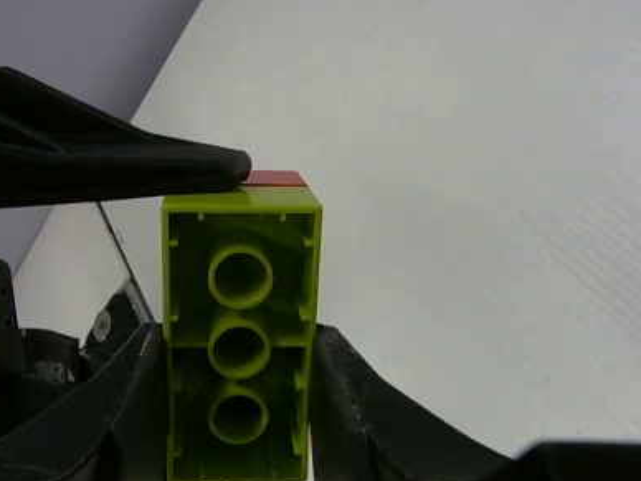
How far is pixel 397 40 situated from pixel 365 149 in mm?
75

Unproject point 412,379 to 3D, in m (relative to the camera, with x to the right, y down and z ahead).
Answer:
(0.051, 0.079, 0.378)

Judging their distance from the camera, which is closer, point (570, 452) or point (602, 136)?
point (570, 452)

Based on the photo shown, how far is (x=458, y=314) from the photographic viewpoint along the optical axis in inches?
14.48

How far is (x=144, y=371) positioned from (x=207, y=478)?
4.6cm

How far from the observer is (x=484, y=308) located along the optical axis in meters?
0.359

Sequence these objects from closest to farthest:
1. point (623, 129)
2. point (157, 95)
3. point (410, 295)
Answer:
1. point (623, 129)
2. point (410, 295)
3. point (157, 95)

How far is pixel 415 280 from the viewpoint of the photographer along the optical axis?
0.391m

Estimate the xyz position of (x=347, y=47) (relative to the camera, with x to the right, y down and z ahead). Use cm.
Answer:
(1.8, -13.8, 47.2)

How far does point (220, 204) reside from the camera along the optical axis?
0.127 m

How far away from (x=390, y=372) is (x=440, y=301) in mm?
52

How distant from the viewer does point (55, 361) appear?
441 mm

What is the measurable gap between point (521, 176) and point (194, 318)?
26.8 centimetres

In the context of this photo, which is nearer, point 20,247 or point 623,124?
point 623,124

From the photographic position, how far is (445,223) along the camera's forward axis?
15.20 inches

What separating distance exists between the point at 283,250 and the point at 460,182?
27.0 centimetres

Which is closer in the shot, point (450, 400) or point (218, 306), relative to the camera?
point (218, 306)

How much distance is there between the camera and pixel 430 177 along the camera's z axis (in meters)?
0.400

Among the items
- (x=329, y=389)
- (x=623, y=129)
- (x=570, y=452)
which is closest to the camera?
(x=570, y=452)

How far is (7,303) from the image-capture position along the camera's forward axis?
0.180 m

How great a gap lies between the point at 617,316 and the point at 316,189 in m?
0.213

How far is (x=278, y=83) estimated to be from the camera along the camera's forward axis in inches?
20.29

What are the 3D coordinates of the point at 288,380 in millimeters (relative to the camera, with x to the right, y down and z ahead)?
(-7, 31, 143)
